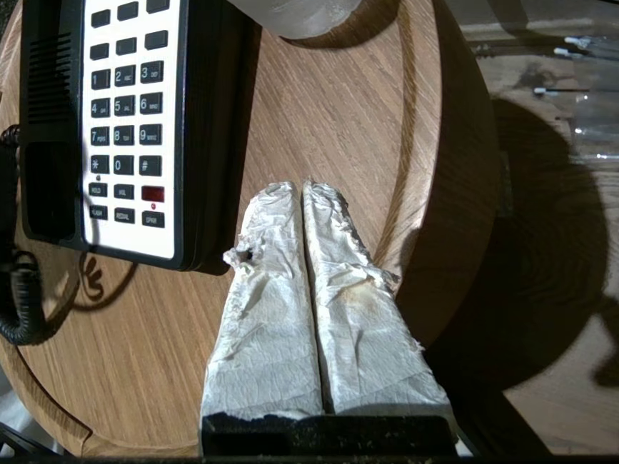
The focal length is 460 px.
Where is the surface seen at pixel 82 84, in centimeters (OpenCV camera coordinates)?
(-12.5, -8.1, 23.8)

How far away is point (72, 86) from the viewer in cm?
24.2

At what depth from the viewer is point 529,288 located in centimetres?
71.3

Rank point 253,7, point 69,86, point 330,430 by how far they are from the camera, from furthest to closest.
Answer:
point 69,86 → point 253,7 → point 330,430

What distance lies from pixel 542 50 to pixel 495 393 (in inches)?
20.41

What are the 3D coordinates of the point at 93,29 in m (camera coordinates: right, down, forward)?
(-0.116, -0.108, 0.232)

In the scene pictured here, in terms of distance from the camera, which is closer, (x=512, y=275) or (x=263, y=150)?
(x=263, y=150)

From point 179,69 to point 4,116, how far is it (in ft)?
0.82

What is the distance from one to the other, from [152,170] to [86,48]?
85 mm

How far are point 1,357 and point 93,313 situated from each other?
0.12 metres

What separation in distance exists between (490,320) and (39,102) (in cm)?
68.6

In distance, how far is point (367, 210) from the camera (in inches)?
7.89

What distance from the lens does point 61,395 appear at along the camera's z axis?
0.31 metres

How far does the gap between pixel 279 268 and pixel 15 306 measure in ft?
0.82

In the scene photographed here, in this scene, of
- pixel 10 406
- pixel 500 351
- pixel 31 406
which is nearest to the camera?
pixel 31 406

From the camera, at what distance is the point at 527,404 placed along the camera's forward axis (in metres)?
0.72

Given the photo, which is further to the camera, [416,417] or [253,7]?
[253,7]

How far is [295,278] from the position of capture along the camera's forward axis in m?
0.09

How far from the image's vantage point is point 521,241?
2.356 ft

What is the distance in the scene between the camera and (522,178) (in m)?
0.72

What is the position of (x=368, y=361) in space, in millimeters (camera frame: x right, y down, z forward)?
(10, 22, 82)

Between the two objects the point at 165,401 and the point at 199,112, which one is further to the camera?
the point at 165,401

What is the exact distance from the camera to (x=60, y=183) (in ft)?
0.84
